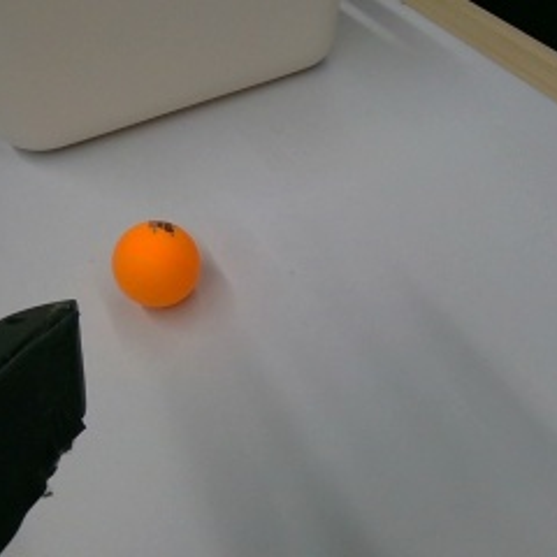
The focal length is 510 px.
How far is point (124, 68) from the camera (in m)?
0.286
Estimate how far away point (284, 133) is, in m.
0.329
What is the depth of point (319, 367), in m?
0.229
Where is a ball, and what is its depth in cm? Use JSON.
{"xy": [156, 265], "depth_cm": 21.9}
